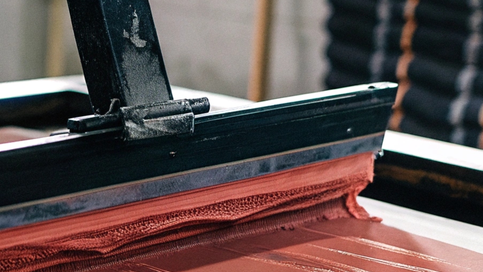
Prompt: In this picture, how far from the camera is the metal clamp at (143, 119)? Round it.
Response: 95 cm.

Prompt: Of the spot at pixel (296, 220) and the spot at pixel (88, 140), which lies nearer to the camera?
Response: The spot at pixel (88, 140).

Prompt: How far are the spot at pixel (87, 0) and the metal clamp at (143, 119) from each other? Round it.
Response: 10 cm.

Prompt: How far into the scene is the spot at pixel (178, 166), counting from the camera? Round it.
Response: 99 cm.

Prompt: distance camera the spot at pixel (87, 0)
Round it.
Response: 98 cm.

